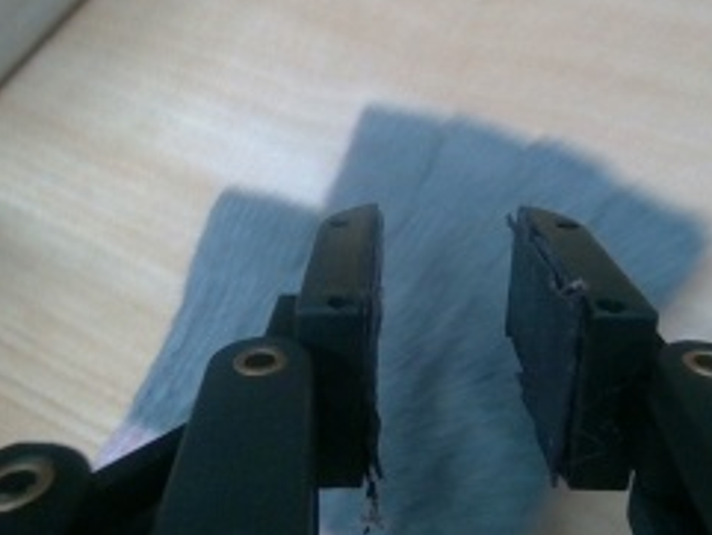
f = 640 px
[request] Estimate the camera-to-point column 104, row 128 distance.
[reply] 8.2 inches
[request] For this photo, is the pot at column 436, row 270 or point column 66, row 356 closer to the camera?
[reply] no pot in view
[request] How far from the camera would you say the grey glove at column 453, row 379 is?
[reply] 5.3 inches
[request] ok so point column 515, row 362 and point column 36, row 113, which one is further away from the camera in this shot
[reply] point column 36, row 113
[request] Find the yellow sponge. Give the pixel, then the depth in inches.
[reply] yellow sponge not visible
